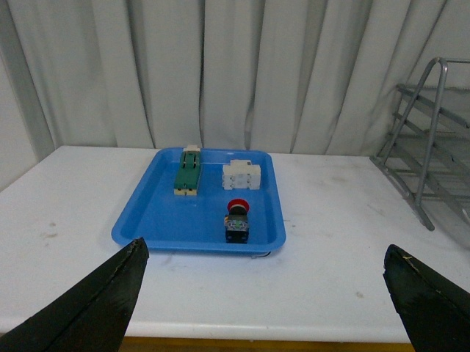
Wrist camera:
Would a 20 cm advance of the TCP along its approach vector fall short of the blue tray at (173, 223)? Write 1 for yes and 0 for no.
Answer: 1
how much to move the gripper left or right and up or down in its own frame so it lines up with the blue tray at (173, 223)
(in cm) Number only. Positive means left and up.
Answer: 11.4, -24.7
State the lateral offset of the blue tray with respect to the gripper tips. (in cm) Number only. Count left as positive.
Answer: 11.4
